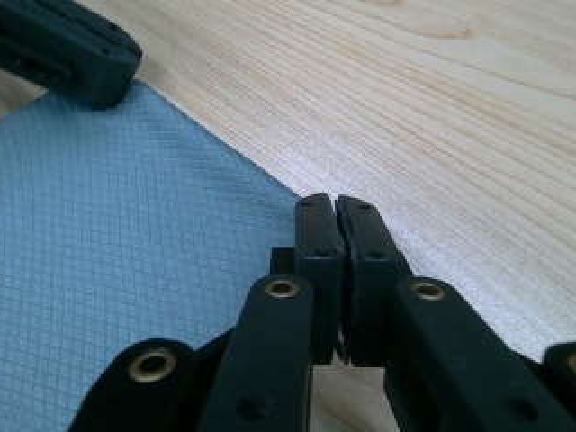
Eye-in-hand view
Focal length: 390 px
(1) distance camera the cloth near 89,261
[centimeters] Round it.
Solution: 12 cm
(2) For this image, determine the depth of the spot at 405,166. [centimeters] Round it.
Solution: 13 cm
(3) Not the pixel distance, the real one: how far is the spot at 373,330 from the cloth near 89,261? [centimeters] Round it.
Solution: 9 cm
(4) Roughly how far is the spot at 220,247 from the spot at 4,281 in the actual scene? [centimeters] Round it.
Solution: 7 cm
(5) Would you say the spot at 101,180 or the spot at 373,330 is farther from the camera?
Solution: the spot at 101,180
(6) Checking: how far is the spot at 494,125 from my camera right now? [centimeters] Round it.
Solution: 13 cm
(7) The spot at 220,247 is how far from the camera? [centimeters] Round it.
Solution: 12 cm
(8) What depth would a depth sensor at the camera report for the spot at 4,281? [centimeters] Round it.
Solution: 12 cm
